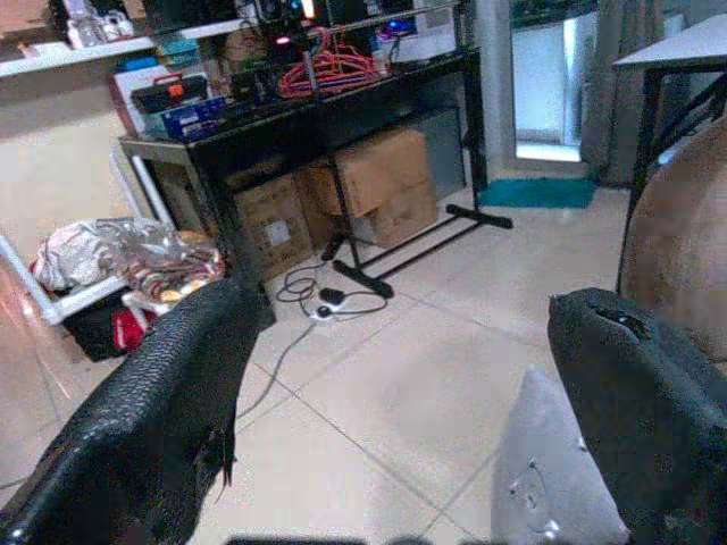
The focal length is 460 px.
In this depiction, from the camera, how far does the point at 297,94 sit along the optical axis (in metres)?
1.541

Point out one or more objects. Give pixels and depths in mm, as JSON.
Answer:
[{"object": "grey pillow", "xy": [545, 478], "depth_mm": 618}]

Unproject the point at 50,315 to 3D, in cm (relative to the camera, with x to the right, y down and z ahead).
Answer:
(-106.9, 15.3, 153.0)

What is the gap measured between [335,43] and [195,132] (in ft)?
1.737

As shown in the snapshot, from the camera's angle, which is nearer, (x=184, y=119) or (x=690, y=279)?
(x=690, y=279)

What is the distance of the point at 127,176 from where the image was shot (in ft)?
6.199

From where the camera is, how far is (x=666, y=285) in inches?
26.14

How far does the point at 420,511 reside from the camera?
98.9 centimetres

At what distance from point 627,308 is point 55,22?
227.7 cm

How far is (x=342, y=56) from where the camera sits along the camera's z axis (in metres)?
1.449

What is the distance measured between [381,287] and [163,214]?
848 mm

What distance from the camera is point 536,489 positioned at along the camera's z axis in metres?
0.625

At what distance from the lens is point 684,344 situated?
0.232 feet

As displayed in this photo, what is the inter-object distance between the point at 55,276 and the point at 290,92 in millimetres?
1035

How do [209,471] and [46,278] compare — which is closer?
[209,471]

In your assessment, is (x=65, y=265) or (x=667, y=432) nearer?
(x=667, y=432)

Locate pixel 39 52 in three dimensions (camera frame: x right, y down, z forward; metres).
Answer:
(-1.144, -0.744, 1.589)

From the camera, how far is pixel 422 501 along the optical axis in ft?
3.306
